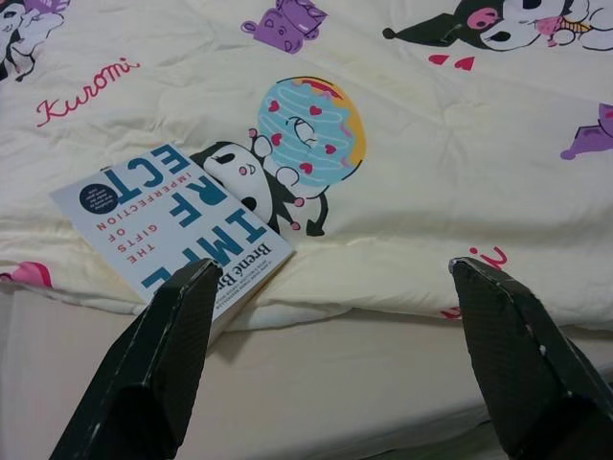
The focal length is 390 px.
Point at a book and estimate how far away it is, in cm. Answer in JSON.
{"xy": [168, 231], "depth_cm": 37.9}
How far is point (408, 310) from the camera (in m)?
0.35
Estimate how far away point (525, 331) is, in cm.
7.3
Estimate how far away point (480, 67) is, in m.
0.45
